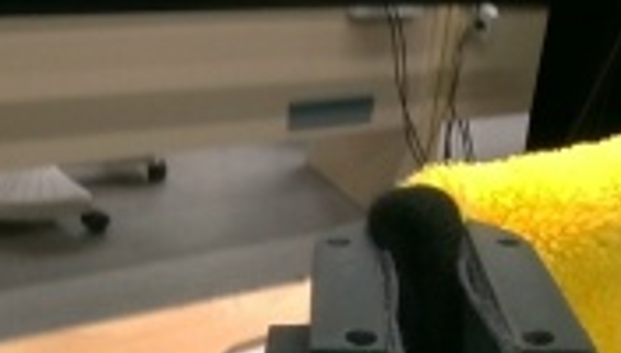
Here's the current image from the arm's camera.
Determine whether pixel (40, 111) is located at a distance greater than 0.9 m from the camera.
yes
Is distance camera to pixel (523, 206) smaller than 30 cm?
yes
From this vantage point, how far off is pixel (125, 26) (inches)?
It's 56.2 in away.
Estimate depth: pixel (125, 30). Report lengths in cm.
Roughly 143.1 cm.
